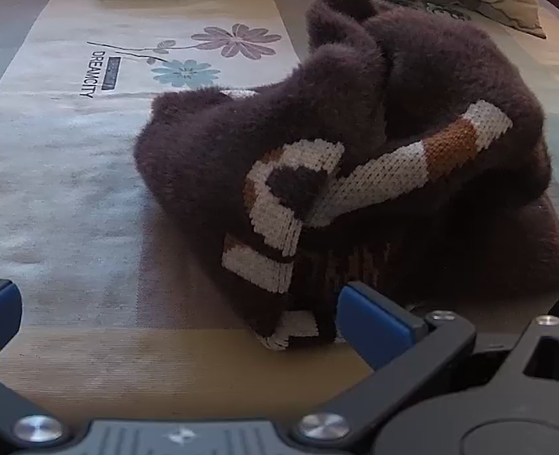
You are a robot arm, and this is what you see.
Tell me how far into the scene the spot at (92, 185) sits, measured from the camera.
~36.1 centimetres
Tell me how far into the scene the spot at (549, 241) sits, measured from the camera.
~34.0 centimetres
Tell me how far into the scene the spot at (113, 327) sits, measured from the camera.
~28.2 centimetres
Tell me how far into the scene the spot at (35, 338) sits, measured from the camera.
~26.5 centimetres
